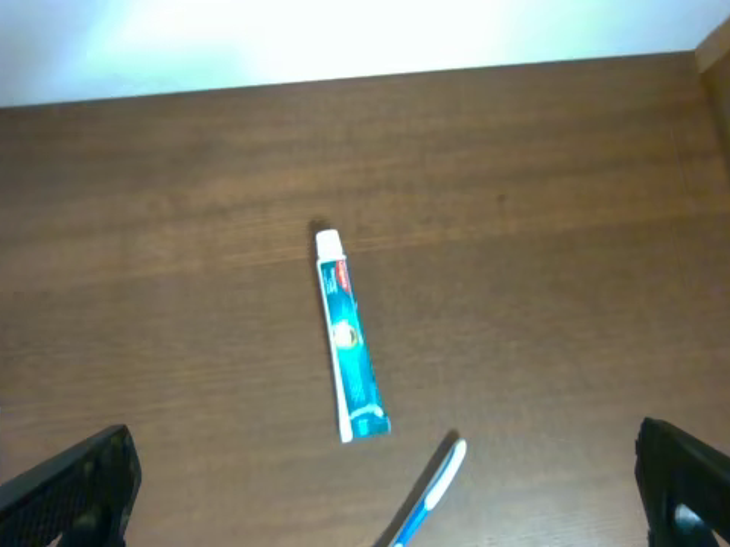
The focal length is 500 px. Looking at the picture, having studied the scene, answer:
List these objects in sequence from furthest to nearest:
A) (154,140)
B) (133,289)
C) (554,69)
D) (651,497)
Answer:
(554,69)
(154,140)
(133,289)
(651,497)

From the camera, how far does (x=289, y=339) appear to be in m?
0.363

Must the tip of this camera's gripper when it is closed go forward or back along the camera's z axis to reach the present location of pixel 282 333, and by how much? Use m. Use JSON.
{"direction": "forward", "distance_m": 0.269}

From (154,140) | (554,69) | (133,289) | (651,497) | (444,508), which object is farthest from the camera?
(554,69)

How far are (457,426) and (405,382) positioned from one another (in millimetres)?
48

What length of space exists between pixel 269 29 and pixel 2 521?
347 mm

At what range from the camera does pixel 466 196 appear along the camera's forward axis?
0.394 metres

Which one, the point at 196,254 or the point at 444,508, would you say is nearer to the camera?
the point at 444,508

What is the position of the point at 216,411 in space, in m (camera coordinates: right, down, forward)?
(-0.104, 0.097, 0.349)

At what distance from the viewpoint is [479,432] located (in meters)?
0.353

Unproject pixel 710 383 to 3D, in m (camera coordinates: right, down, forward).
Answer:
(0.263, 0.084, 0.367)

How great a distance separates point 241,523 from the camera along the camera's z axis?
33.4cm

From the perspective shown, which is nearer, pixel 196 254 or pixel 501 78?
pixel 196 254

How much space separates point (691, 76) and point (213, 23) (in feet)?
1.324

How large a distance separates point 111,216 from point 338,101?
0.200 m

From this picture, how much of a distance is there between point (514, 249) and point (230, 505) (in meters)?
0.278

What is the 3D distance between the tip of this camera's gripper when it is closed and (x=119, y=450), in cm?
4.7

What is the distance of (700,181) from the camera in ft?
1.329

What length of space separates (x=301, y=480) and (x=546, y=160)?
1.026ft

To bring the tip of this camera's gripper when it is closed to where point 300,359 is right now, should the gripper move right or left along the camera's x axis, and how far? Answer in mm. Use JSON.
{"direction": "left", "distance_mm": 48}

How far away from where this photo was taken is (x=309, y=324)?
1.200ft

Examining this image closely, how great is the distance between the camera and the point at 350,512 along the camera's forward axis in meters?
0.338

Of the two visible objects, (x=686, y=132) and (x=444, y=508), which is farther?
(x=686, y=132)

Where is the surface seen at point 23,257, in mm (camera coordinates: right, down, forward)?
(-254, -12, 369)

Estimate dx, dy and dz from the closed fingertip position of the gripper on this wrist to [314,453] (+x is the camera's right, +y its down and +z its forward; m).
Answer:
(-0.037, 0.091, 0.251)

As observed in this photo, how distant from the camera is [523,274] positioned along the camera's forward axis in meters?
0.381

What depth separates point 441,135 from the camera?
40.5 centimetres
